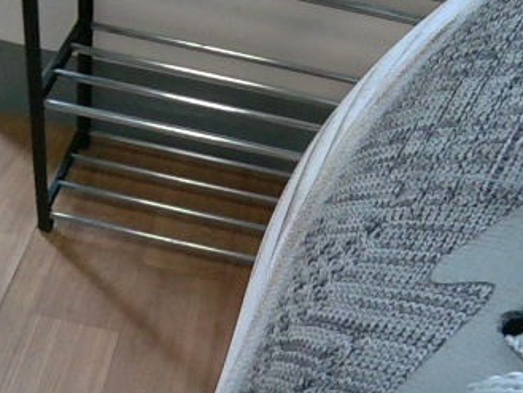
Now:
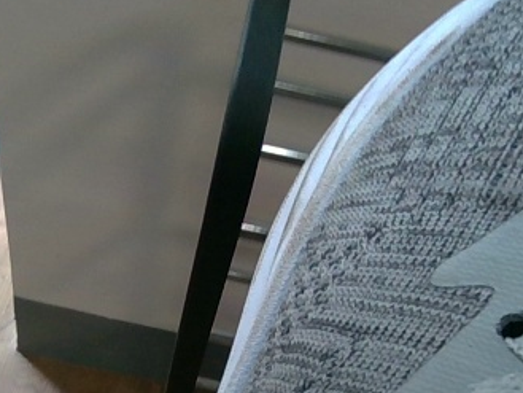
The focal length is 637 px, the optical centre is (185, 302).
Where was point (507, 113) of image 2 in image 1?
moved
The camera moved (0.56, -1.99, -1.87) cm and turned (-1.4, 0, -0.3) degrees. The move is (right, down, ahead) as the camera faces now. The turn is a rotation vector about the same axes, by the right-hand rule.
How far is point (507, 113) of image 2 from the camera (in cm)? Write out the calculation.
Match in image 1: it moved, so can't triangulate
Estimated depth ≈ 9.2 cm
